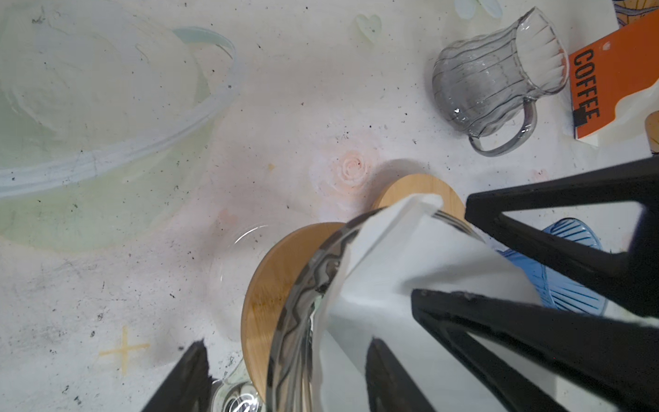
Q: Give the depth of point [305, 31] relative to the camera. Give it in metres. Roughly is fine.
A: About 0.32 m
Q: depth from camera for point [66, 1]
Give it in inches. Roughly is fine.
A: About 9 in
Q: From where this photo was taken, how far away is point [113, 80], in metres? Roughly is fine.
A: About 0.23 m
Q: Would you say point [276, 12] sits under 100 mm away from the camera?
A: No
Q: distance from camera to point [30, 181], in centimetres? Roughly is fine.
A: About 20 cm
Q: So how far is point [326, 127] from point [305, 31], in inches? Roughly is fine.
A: About 4 in
